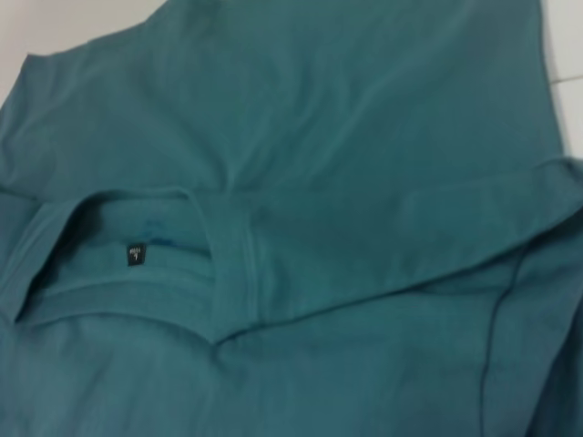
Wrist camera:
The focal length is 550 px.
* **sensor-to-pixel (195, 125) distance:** 41.7 cm
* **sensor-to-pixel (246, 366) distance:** 27.4 cm
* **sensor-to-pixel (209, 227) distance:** 34.7 cm
